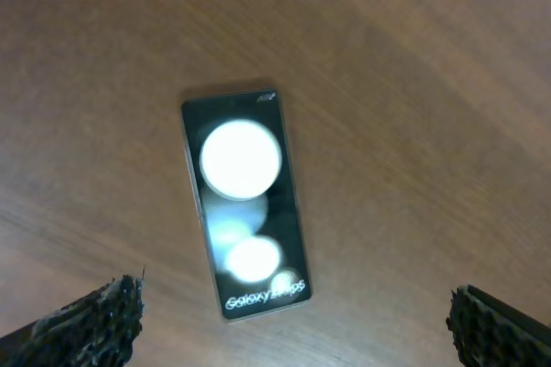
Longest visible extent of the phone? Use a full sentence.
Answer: The longest side of the phone is approximately 164 millimeters.
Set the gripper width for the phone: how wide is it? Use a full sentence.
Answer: The phone measures 72 millimeters across.
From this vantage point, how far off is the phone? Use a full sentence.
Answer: In camera coordinates, the phone has a depth of 240 millimeters.
